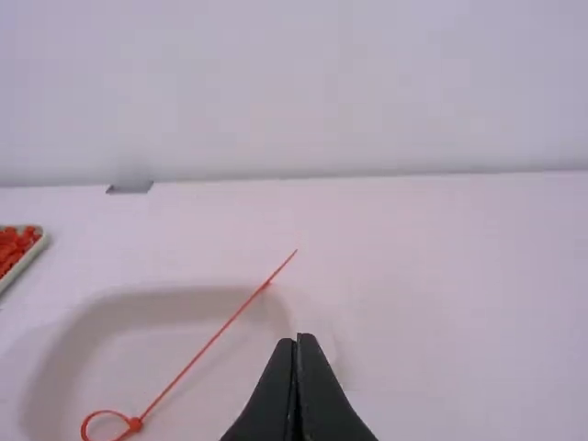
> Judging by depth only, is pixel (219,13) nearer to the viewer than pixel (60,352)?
No
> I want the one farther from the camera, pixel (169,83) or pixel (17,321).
pixel (169,83)
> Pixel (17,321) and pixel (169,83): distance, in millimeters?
349
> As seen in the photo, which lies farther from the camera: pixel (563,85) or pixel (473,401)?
pixel (563,85)
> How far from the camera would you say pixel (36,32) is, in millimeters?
469
